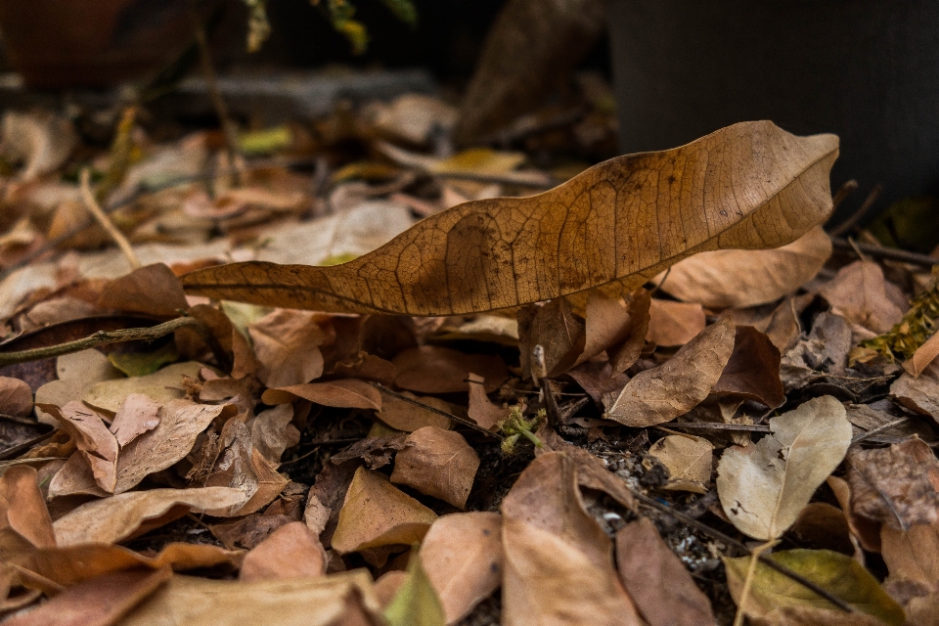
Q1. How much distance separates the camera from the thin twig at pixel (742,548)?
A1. 209 millimeters.

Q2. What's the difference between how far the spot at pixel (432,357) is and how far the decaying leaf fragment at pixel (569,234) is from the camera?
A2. 37 millimeters.

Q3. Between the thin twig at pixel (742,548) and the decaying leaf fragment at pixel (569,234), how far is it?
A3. 84 millimeters.

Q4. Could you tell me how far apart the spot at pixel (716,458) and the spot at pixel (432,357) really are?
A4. 84 millimeters.

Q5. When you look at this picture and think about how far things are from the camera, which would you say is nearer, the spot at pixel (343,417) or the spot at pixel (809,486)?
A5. The spot at pixel (809,486).

